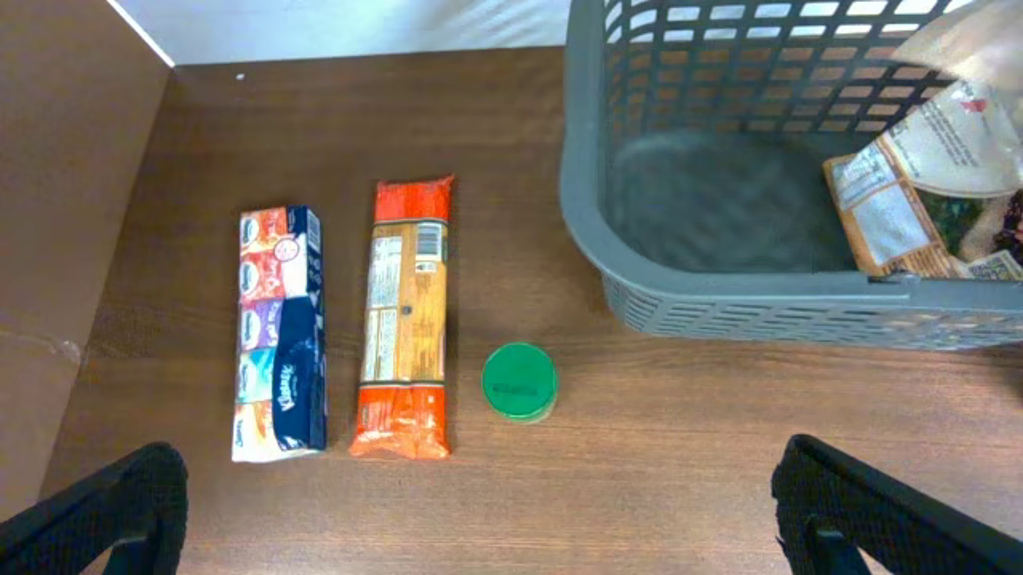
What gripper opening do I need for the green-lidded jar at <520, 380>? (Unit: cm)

about 6.5 cm

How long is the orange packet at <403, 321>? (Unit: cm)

about 29.6 cm

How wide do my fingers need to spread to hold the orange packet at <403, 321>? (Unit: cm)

about 8.6 cm

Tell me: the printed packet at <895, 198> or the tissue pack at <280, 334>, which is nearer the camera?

the printed packet

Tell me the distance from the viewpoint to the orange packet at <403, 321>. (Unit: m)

about 0.538 m

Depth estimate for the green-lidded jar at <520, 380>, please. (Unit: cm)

about 45.1 cm

